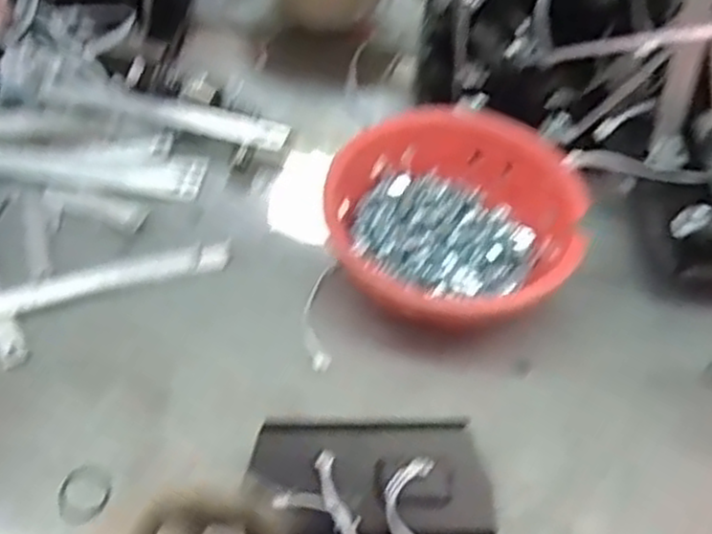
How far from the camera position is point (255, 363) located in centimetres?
52.1

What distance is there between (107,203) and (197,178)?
7.9 cm

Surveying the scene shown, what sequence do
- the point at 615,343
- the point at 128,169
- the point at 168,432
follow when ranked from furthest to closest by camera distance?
the point at 128,169
the point at 615,343
the point at 168,432

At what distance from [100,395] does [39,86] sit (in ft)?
0.998

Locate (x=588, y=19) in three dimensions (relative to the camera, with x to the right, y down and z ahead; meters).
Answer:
(0.182, -0.198, 0.635)

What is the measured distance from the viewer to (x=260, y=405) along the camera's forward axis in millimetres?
507

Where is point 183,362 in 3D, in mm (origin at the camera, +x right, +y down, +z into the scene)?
(-124, 68, 520)

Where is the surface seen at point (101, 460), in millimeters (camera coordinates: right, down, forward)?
(-169, 129, 477)

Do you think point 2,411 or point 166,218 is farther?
point 166,218

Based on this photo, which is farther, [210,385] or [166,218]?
[166,218]

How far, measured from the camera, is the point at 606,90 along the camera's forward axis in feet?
2.094

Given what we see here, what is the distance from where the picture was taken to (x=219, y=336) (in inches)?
20.98

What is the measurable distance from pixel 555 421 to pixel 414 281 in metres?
0.132

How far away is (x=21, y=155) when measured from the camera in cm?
60.9

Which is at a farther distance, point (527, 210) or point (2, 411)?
point (527, 210)

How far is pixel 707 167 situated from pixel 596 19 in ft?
0.479

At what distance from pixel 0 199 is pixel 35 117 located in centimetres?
9.0

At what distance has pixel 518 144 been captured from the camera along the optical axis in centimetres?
58.7

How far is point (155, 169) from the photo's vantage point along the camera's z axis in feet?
2.054

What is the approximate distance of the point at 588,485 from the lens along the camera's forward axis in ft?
1.630

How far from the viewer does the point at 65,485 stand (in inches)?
18.29

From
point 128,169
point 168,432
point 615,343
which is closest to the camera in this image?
point 168,432

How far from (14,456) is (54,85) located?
1.100ft
